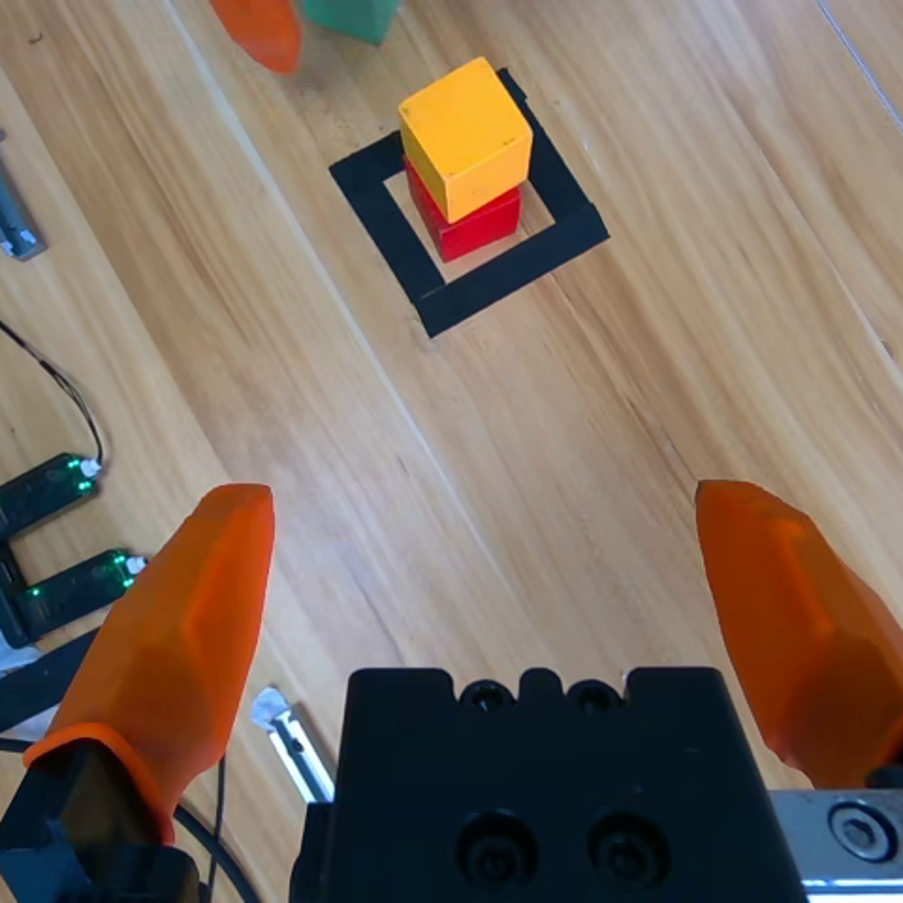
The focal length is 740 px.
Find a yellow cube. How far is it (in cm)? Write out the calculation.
Position in the image: (467, 136)
Edge pixels: (433, 85), (501, 195)
Apparent span = sqrt((501 - 433)^2 + (195 - 85)^2) = 129 px
Actual span: about 5.1 cm
Distance from the camera = focal length * actual span / apparent span = 740 * 5.1 / 129 = 29.3 cm
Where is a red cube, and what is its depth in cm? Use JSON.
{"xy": [497, 221], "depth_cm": 34.1}
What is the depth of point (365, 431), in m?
0.36
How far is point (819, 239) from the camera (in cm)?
36.1
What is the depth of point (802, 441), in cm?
35.5
